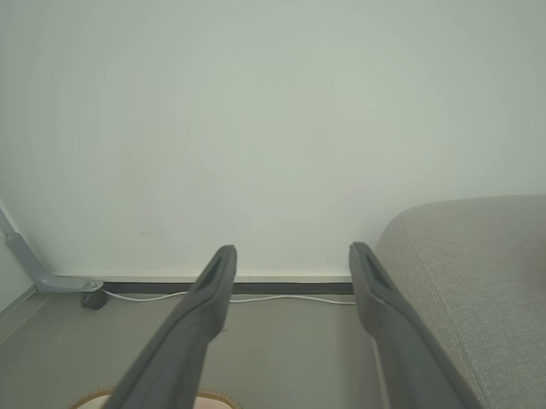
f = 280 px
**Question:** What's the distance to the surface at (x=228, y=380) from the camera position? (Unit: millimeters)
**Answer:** 571 mm

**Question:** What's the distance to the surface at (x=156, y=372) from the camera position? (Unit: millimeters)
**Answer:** 60 mm

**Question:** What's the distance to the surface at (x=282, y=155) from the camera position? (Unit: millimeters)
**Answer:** 615 mm

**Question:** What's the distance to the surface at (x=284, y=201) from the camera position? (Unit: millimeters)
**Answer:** 665 mm

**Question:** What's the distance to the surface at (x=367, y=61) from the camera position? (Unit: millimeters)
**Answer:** 512 mm

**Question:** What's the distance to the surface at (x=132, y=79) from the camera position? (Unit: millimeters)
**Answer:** 590 mm

